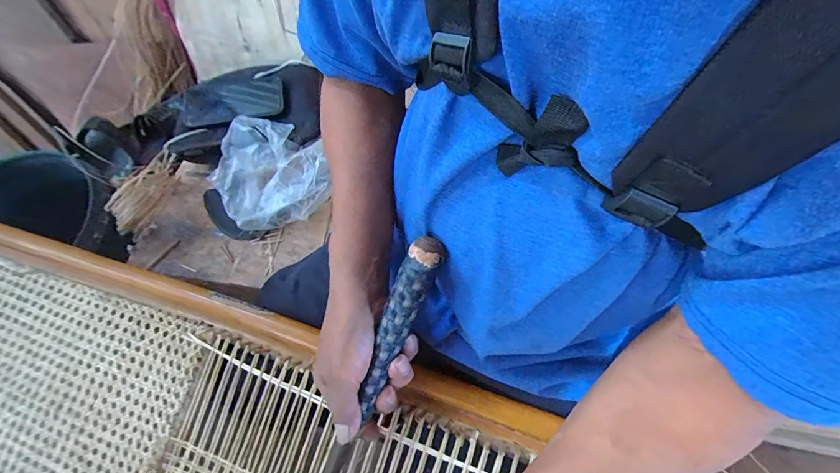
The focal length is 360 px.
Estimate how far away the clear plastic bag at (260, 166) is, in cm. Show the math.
Edges: (206, 178), (329, 177)
Real span ≈ 19.6 cm
Span in the image = √((329 - 206)² + (178 - 177)²) = 123 px
Depth = focal length × real span / span in the image = 360 × 19.6 / 123 = 57.4 cm
